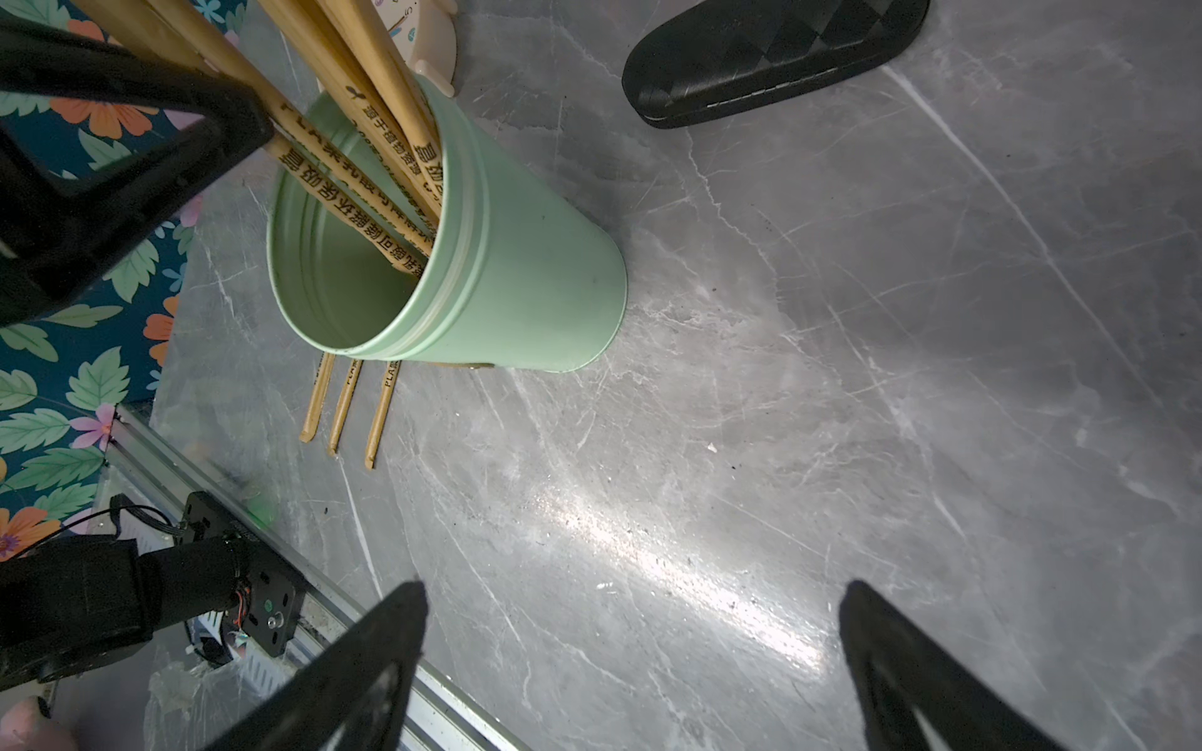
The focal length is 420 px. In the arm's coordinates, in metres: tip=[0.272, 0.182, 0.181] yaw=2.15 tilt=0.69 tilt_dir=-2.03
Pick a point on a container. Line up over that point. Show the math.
Container: at (515, 298)
Spot straight below the gripper: (731, 490)
Gap right in the image ≈ -0.071 m
Gap up in the image ≈ 0.086 m
Image right, in the arm's axes = (cos(yaw), sin(yaw)) = (cos(2.15), sin(2.15)) = (-0.547, 0.837)
Image up, in the arm's axes = (-sin(yaw), cos(yaw)) = (-0.837, -0.547)
Move = gap right × image right + gap up × image up = -0.071 × (-0.547, 0.837) + 0.086 × (-0.837, -0.547) = (-0.033, -0.106) m
Goal = tip + move = (0.272, 0.182) + (-0.033, -0.106) = (0.239, 0.076) m
Distance to move = √((-0.033)² + (-0.106)²) = 0.111 m
Already lined up (within 0.02 m)? 0.111 ≥ 0.02, so no
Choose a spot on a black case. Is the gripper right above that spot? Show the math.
Black case: at (736, 56)
Spot straight below the gripper: (731, 490)
Gap right in the image ≈ 0.014 m
Gap up in the image ≈ 0.223 m
Image right, in the arm's axes = (cos(yaw), sin(yaw)) = (cos(2.15), sin(2.15)) = (-0.547, 0.837)
Image up, in the arm's axes = (-sin(yaw), cos(yaw)) = (-0.837, -0.547)
Move = gap right × image right + gap up × image up = 0.014 × (-0.547, 0.837) + 0.223 × (-0.837, -0.547) = (-0.194, -0.110) m
Goal = tip + move = (0.272, 0.182) + (-0.194, -0.110) = (0.078, 0.072) m
Distance to move = √((-0.194)² + (-0.110)²) = 0.223 m
Lined up (within 0.02 m)? 0.223 ≥ 0.02, so no
